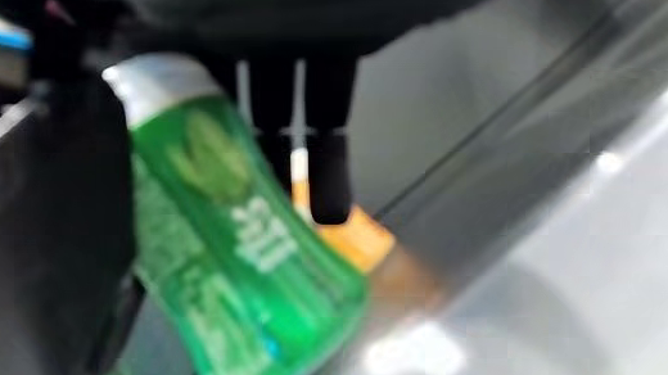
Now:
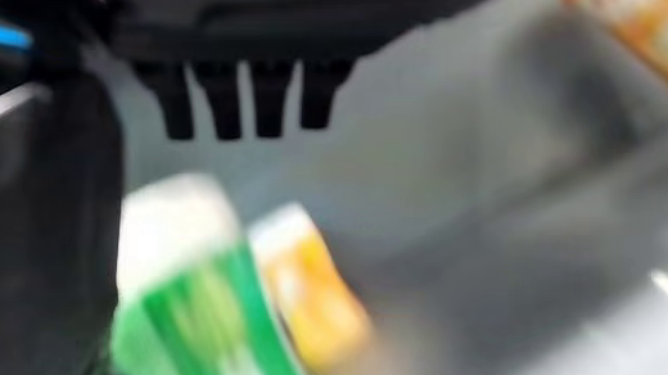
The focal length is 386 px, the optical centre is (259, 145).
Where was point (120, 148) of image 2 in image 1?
on the gripper
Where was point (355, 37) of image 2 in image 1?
on the gripper
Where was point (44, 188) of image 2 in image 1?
on the gripper
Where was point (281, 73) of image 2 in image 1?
on the gripper
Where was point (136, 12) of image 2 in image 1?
on the gripper
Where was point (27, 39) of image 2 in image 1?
on the gripper
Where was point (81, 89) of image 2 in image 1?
on the gripper
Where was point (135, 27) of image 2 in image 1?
on the gripper
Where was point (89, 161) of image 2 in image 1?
on the gripper
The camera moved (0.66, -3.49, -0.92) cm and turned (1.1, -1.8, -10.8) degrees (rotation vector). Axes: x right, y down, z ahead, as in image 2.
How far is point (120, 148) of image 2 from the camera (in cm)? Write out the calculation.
Same point in image 1: it moves with the camera, so can't triangulate
Depth ~ 7.8 cm
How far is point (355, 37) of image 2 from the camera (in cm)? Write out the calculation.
Same point in image 1: it moves with the camera, so can't triangulate
Depth ~ 6.9 cm
